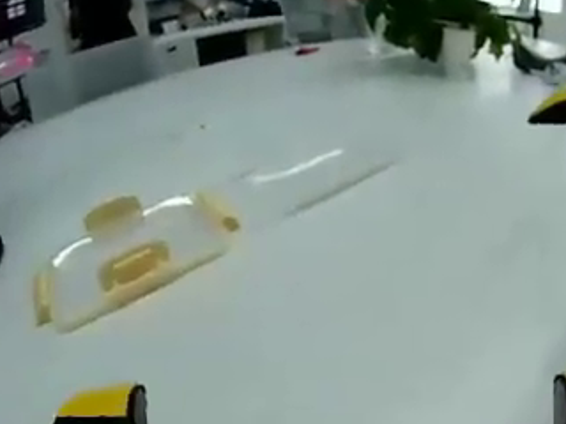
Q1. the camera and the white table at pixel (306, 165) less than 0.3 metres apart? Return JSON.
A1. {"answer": false}

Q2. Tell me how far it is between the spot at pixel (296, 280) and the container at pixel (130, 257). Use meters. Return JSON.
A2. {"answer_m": 0.127}

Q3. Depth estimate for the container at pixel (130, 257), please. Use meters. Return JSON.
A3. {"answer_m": 0.265}

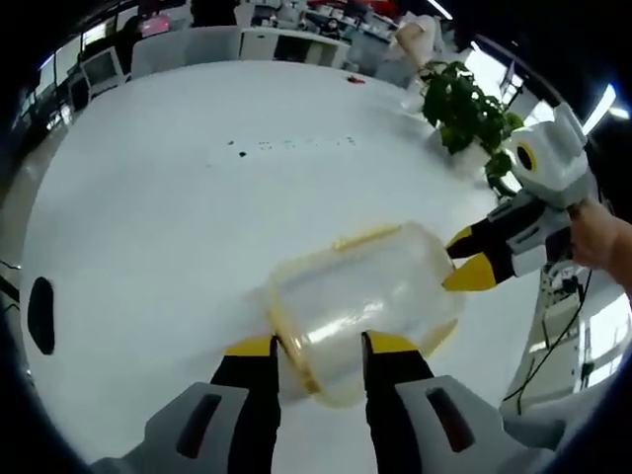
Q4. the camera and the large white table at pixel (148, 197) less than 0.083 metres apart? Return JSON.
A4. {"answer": false}

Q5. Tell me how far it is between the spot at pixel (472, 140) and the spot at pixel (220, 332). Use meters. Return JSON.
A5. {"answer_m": 0.645}

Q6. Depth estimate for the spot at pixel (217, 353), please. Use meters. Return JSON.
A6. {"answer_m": 0.148}

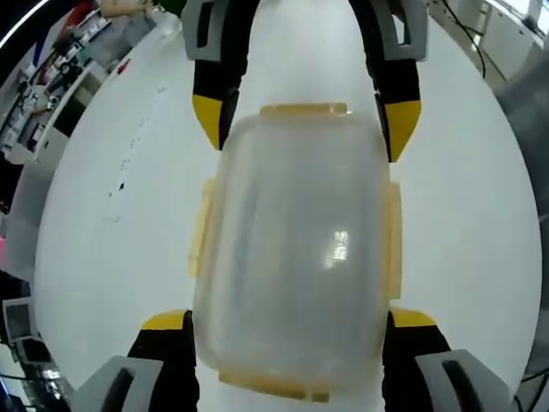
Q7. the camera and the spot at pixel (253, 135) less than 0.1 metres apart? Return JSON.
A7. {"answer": false}

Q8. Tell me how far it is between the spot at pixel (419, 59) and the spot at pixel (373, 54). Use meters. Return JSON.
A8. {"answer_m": 0.024}

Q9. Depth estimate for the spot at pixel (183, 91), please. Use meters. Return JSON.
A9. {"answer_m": 0.309}

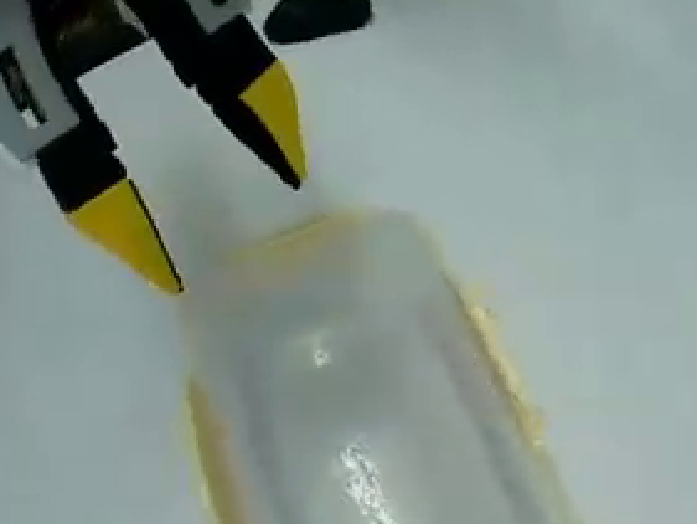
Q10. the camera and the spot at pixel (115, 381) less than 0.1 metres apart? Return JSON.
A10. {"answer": false}

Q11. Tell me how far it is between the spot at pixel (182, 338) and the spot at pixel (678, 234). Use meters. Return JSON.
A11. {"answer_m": 0.305}

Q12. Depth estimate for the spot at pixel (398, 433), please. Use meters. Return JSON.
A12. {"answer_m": 0.235}

